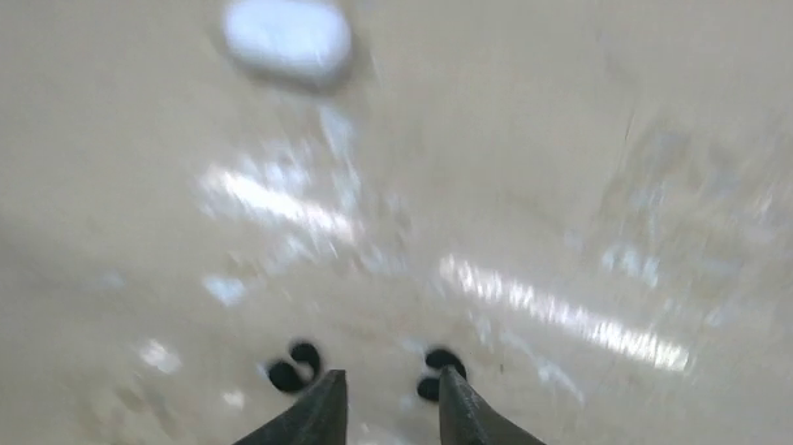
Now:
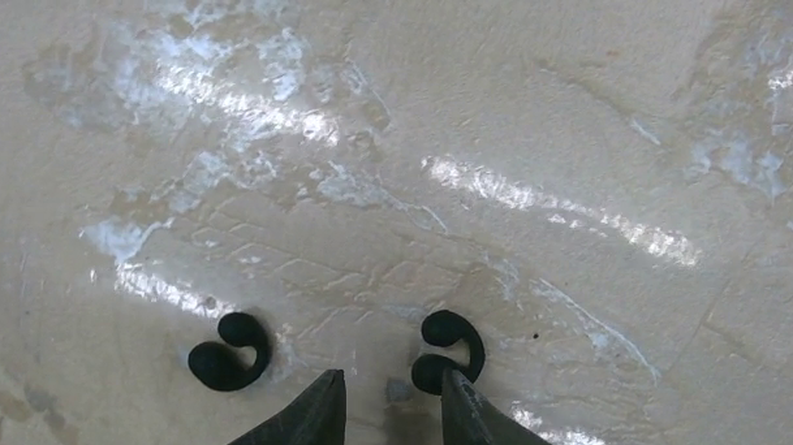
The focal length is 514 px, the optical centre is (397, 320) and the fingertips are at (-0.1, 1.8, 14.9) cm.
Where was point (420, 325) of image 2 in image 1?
[424, 357]
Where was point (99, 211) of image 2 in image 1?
[216, 269]
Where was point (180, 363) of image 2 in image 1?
[258, 374]
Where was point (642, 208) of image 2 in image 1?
[571, 289]
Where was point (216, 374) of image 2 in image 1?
[283, 383]
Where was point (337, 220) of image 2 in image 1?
[374, 286]
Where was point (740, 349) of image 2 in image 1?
[638, 384]
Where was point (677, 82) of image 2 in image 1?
[592, 212]
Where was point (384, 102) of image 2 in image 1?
[410, 214]
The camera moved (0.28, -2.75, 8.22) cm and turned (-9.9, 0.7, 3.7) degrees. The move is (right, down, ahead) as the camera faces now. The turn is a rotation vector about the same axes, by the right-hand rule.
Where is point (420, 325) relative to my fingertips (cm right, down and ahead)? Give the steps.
Same point in image 1: (424, 357)
Lens distortion: small
Without the rotation = (424, 357) rotated by (9.9, -0.7, -3.7) degrees = (417, 266)
Parallax in y = 266 − 325 = -59 px
Pixels from centre = 266 − 320 = -54 px
Depth = (focal length × move down − pixels from centre × move ahead) ÷ parallax = (514 × (-2.75) − (-54) × 8.22) ÷ (-59) = (-1413.5 − (-443.88)) ÷ (-59) = -969.62 ÷ (-59) = 16.4 cm
Right of the camera = (x − centre x) × depth ÷ focal length = (420 − 397) × 16.4 ÷ 514 = 0.7 cm
Down from the camera = (y − centre y) × depth ÷ focal length = (325 − 320) × 16.4 ÷ 514 = 0.2 cm
Offset = (right, down, depth) − fingertips = (0.7, 0.2, 16.4) − (-0.1, 1.8, 14.9) = (0.8, -1.6, 1.5) cm
Would the fingertips close on that exact spot? no
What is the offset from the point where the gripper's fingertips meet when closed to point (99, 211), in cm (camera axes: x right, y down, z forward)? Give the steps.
Same point in image 1: (216, 269)
Lens distortion: small
Without the rotation = (216, 269) rotated by (9.9, -0.7, -3.7) degrees = (197, 189)
Parallax in x = 197 − 99 = 98 px
Pixels from centre = 197 − 397 = -200 px
Depth = (focal length × move right − pixels from centre × move ahead) ÷ parallax = (514 × 0.28 − (-200) × 8.22) ÷ 98 = (143.92 − (-1644)) ÷ 98 = 1787.92 ÷ 98 = 18.2 cm
Right of the camera ≈ -10.7 cm
Down from the camera ≈ -3.9 cm
Offset = (right, down, depth) − fingertips = (-10.7, -3.9, 18.2) − (-0.1, 1.8, 14.9) = (-10.6, -5.7, 3.3) cm
Would the fingertips close on that exact spot? no
